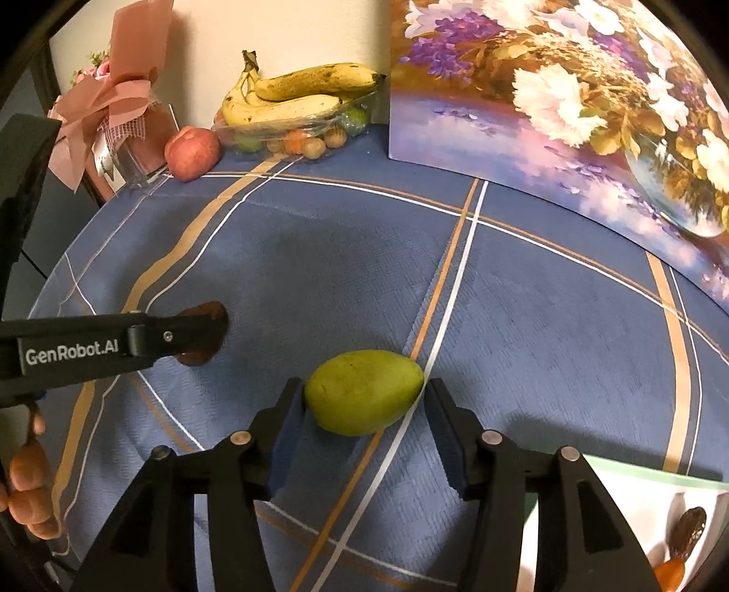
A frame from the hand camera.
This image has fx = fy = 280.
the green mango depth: 103 mm
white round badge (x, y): No white round badge in view
